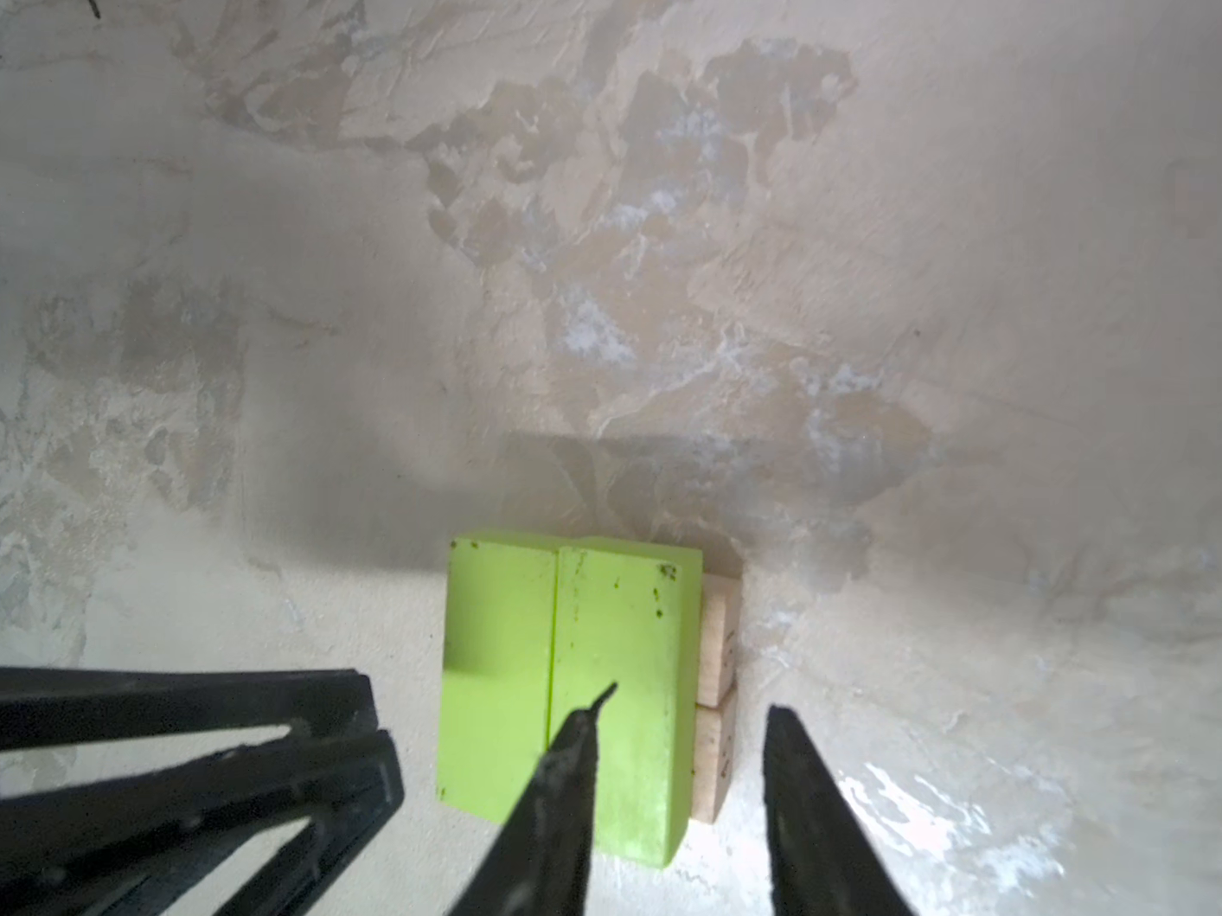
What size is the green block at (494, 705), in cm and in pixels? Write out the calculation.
Actual span: about 6.2 cm
Opposite edges: (485, 817), (508, 533)
Span in pixels = sqrt((508 - 485)^2 + (817 - 533)^2) = 285 px
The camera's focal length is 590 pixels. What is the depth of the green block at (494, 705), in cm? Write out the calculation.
Depth = focal length * actual span / span in pixels = 590 * 6.2 / 285 = 12.8 cm
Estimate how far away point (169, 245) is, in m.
0.224
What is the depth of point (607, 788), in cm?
12.6
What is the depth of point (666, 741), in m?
0.122
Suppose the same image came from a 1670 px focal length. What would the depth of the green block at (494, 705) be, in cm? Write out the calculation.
Depth = focal length * actual span / span in pixels = 1670 * 6.2 / 285 = 36.3 cm
